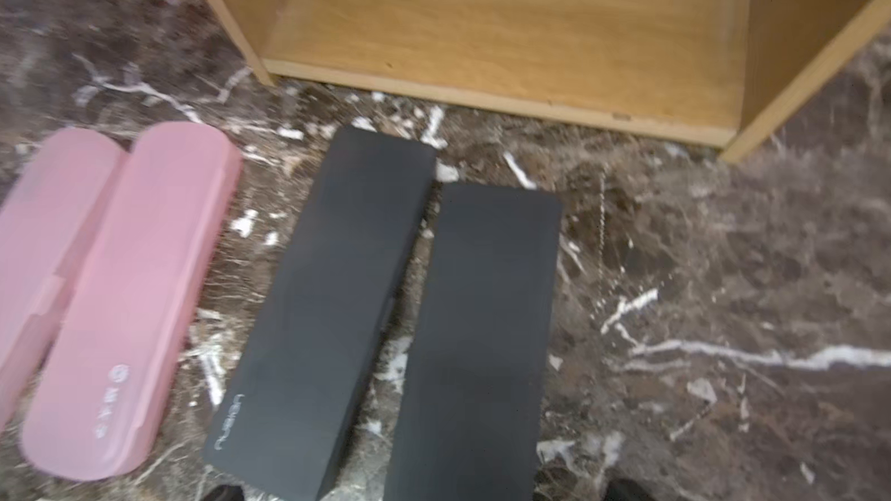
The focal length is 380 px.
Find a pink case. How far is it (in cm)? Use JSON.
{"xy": [102, 392], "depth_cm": 21.9}
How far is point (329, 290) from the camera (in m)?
0.211
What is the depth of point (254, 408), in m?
0.199
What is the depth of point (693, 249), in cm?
21.4
